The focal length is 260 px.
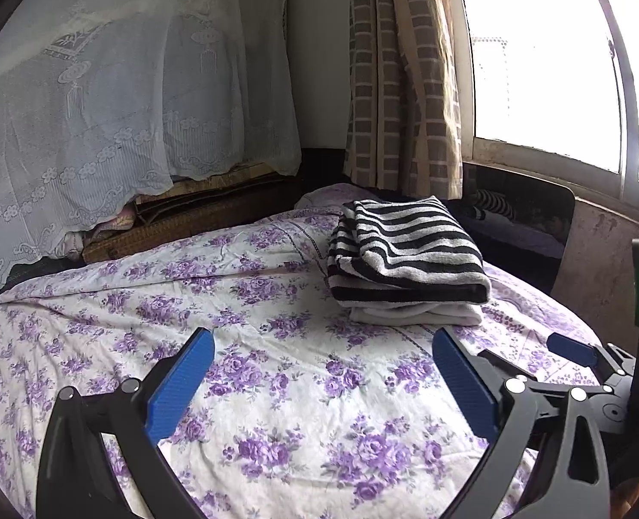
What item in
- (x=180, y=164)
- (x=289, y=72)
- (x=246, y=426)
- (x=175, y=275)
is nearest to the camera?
(x=246, y=426)

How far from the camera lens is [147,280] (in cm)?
36.8

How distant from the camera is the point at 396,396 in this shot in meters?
0.218

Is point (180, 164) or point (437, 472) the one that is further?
point (180, 164)

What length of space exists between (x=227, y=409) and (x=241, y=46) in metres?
0.873

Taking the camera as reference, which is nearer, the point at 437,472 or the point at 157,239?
the point at 437,472

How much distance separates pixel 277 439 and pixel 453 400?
16.4 cm

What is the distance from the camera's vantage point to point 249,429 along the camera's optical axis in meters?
0.190

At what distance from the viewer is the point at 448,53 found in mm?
402

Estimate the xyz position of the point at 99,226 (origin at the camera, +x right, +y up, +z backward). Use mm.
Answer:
(-567, 83, -504)

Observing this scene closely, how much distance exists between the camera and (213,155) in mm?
647

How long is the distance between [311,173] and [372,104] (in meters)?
0.378

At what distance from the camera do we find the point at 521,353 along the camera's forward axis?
0.237 metres

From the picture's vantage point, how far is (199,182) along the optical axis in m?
0.653

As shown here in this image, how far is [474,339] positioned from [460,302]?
0.052 metres

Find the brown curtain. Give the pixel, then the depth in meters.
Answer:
(402, 82), 0.480 meters

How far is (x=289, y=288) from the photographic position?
39.2cm

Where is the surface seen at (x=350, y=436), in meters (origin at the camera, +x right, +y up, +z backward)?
(0.025, -0.147, -0.185)

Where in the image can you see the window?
[541,61]
